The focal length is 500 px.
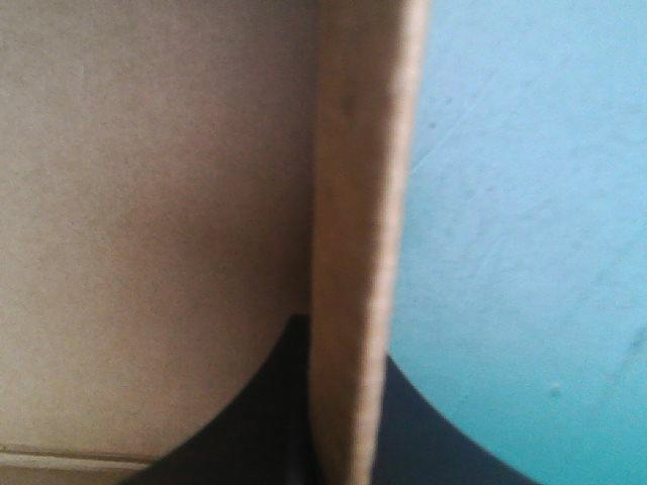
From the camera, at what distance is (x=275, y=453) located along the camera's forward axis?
65 mm

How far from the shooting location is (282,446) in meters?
0.068

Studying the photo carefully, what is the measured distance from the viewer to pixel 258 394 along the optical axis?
8.3 centimetres

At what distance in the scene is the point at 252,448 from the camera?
67mm

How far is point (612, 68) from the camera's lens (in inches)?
6.39

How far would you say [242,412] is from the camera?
0.252 ft

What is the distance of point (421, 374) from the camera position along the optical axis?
0.605 feet

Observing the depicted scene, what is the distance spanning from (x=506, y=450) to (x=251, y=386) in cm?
15.0

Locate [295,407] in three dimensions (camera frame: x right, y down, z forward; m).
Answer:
(-0.004, 0.030, 0.080)

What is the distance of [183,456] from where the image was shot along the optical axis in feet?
0.211

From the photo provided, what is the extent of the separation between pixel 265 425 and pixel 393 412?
0.020 meters

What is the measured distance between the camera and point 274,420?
7.5cm

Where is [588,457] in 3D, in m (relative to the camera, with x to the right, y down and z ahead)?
(0.105, 0.094, 0.198)

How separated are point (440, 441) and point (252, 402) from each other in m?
0.029

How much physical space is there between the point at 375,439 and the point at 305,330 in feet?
0.128

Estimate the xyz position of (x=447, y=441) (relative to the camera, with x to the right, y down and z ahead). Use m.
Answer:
(0.017, 0.031, 0.070)
